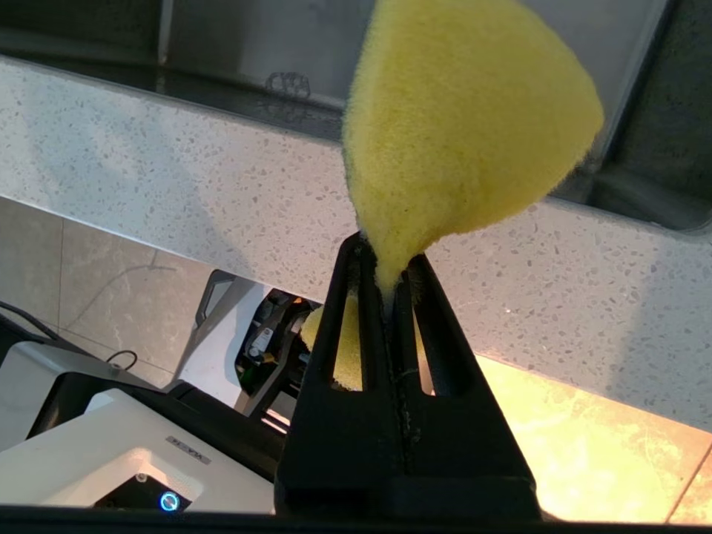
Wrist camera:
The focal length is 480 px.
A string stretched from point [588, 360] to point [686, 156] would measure fifteen centimetres.
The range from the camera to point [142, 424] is thirty-eight centimetres.
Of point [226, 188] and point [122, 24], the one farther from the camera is point [122, 24].
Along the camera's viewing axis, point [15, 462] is twenty-seven centimetres out.
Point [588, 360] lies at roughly twenty-eight centimetres from the camera.
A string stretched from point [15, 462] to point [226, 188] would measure twenty centimetres.
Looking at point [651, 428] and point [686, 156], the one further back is point [651, 428].
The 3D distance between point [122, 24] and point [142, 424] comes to thirty-eight centimetres.
